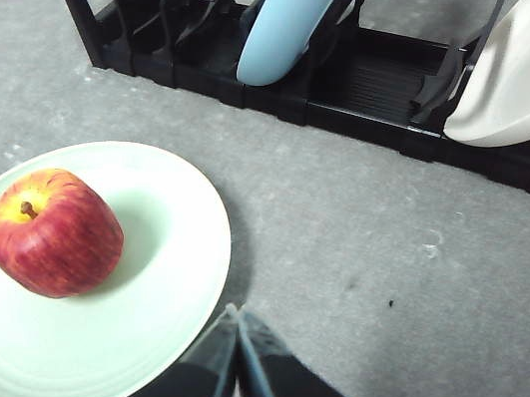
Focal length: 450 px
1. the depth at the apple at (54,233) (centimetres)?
23.3 cm.
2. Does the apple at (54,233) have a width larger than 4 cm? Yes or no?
Yes.
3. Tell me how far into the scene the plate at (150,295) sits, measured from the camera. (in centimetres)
28.0 cm.
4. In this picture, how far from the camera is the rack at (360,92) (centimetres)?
36.4 cm.
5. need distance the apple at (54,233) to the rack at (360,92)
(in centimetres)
26.0 cm.
